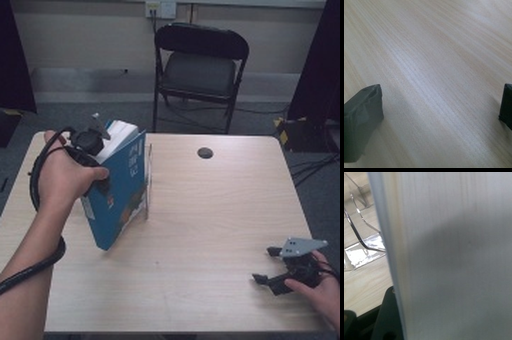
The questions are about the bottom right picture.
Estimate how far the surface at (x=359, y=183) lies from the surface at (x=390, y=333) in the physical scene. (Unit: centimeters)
That's roughly 31.8 cm.
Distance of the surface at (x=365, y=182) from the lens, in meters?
It's roughly 0.299 m from the lens.
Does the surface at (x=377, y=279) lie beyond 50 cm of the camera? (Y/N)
N.
